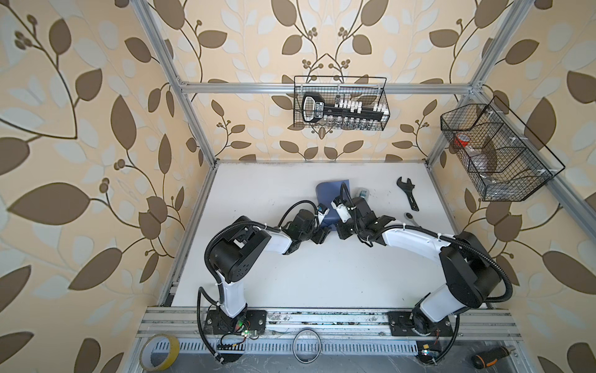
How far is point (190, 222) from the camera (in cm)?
105.7
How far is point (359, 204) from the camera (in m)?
0.701
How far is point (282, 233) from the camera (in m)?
0.698
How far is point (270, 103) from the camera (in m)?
1.000
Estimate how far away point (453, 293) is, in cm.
48.6
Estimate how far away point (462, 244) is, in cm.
46.0
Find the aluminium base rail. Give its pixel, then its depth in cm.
(160, 331), 74.7 cm
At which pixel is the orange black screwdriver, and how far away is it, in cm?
(482, 359), 66.5 cm
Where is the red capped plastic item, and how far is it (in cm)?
(461, 138), 89.5 cm
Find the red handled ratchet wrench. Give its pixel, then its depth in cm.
(407, 215), 100.3 cm
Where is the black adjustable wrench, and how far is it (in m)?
(408, 186), 1.107 m
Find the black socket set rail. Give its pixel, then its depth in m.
(314, 108), 0.851 m
